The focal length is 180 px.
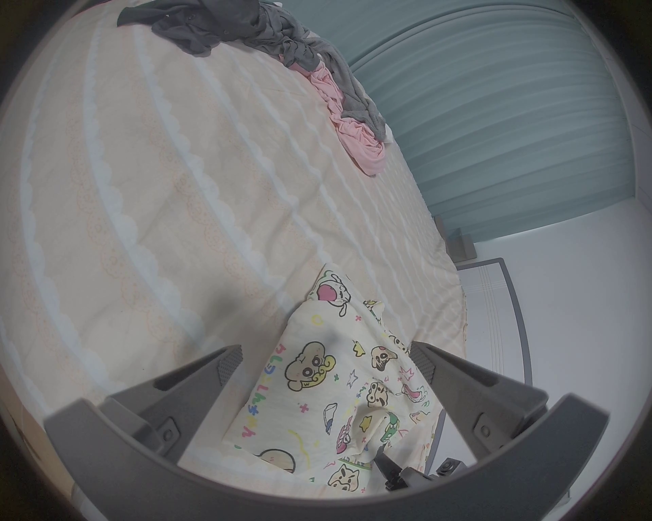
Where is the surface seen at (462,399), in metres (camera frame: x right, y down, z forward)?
(0.052, 0.053, 0.044)

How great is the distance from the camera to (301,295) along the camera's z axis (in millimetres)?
188

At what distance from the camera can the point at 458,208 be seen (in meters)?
1.260

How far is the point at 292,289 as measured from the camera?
0.595 feet

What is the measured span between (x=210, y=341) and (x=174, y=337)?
0.028 m

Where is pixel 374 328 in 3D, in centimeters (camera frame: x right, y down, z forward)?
(6.0, 8.3, 20.2)

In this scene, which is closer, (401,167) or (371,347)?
(371,347)

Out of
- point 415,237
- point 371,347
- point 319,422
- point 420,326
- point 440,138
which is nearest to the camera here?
point 319,422

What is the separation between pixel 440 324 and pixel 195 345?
2.204 feet

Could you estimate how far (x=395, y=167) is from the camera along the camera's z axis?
663mm

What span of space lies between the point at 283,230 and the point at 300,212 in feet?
0.130

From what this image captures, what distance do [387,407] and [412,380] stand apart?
60 mm

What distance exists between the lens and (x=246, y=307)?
14.3 centimetres

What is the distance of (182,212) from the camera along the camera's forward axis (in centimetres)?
11.6

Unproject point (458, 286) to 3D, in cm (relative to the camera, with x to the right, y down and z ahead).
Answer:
(64.5, 12.6, 72.3)

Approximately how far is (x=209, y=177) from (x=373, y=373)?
0.280m

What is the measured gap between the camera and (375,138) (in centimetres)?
35.2

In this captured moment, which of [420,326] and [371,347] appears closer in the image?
[371,347]

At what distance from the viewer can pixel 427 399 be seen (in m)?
0.217

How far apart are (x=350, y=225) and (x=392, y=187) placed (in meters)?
0.368

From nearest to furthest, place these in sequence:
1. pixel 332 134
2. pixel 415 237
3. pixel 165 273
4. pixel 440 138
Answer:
pixel 165 273 → pixel 332 134 → pixel 415 237 → pixel 440 138

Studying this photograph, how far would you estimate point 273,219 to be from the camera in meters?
0.181

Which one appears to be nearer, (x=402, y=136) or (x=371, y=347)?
(x=371, y=347)
